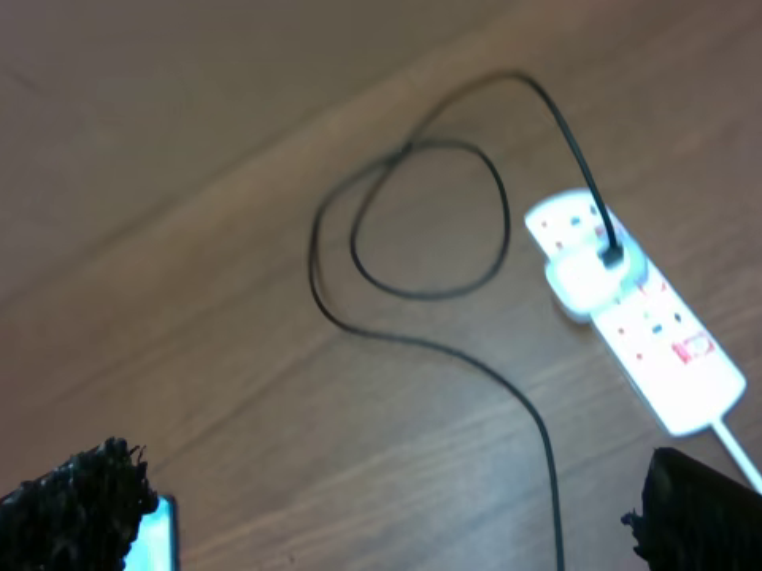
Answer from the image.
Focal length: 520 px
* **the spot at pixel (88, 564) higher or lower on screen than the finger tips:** lower
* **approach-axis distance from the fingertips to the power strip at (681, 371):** 24 cm
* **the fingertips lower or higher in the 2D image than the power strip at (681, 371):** lower
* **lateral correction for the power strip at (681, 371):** right
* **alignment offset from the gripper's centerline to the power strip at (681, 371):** 20 cm to the right and 14 cm down
